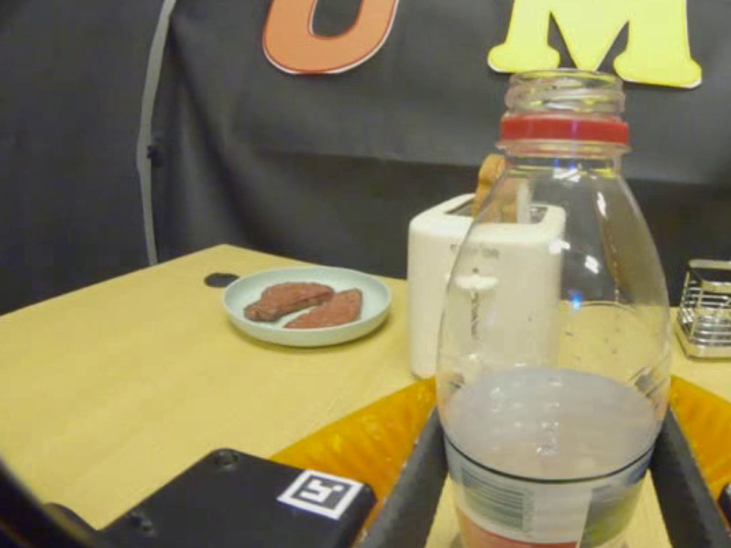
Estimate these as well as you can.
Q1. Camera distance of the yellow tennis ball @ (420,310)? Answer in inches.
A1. I can't see the yellow tennis ball here.

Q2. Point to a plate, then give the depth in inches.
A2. (307,306), 21.2 inches

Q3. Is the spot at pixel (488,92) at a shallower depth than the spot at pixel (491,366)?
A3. no

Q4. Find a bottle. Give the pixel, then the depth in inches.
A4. (551,341), 3.4 inches

